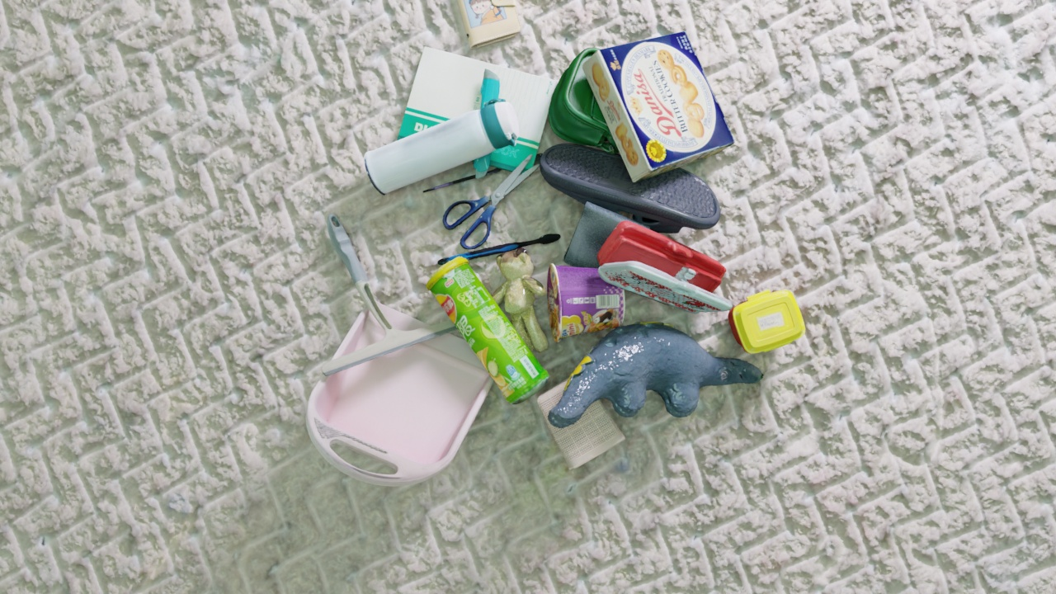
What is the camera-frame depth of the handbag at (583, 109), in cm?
109.2
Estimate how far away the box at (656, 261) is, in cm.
104.1
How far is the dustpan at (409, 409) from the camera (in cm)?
102.6
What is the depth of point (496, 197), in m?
1.115
